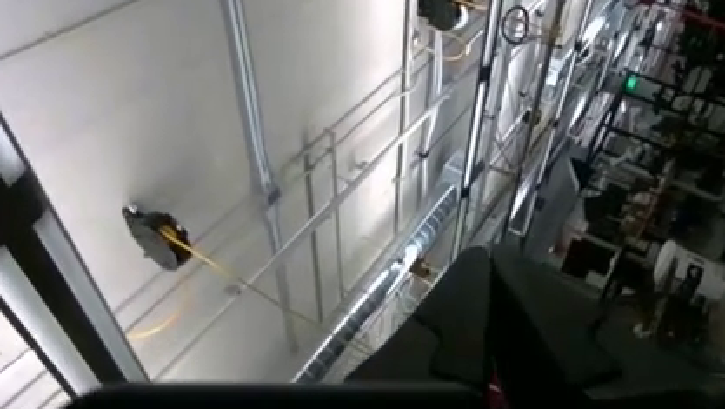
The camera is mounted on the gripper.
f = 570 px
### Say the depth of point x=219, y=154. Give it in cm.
Approx. 323.7 cm

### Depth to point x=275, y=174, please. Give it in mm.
Approx. 3698 mm

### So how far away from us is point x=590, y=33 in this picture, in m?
Approx. 5.224 m

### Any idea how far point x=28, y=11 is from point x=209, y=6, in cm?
Approx. 81.0 cm

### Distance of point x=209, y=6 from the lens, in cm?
Approx. 274.3 cm

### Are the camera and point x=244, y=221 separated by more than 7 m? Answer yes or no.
No

